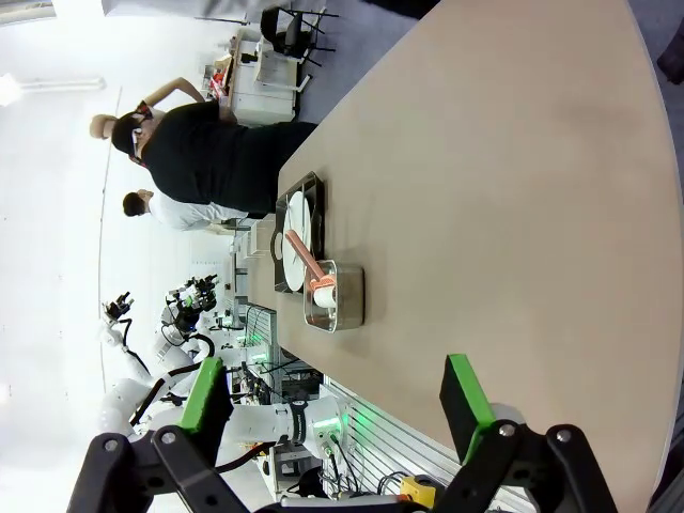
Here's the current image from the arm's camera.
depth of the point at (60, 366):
373.4 centimeters
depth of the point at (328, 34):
362.0 centimeters
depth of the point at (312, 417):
106.5 centimeters
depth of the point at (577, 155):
28.6 centimeters
